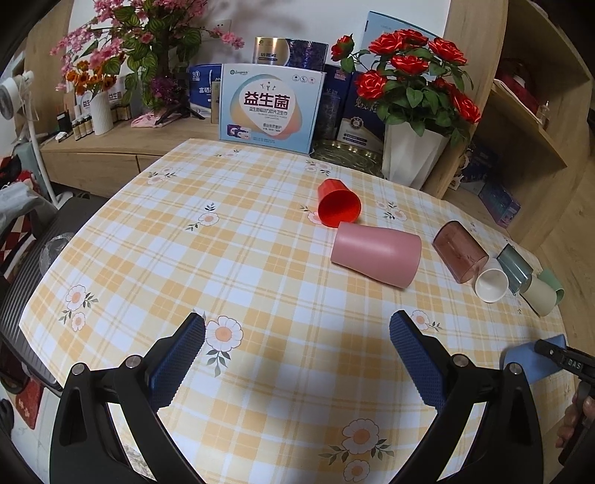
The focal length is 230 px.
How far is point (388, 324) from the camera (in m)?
0.249
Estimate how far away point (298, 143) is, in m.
0.583
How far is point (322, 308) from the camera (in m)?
0.253
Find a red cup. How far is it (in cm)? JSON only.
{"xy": [339, 205], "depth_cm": 35.1}
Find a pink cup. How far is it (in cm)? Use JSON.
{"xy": [387, 256], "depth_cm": 25.1}
